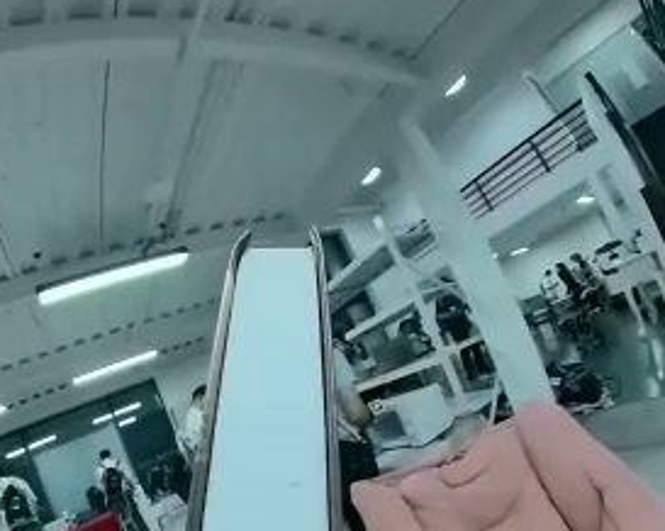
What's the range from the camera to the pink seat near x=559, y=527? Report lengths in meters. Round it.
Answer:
0.71 meters.
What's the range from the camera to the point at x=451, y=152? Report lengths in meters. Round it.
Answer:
8.64 meters.
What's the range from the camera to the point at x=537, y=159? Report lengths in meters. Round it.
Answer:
7.41 meters.
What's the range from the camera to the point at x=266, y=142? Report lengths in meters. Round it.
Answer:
2.82 meters.
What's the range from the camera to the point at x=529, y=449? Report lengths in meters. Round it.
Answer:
0.87 meters.
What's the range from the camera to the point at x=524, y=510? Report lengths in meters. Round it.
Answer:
0.77 meters.
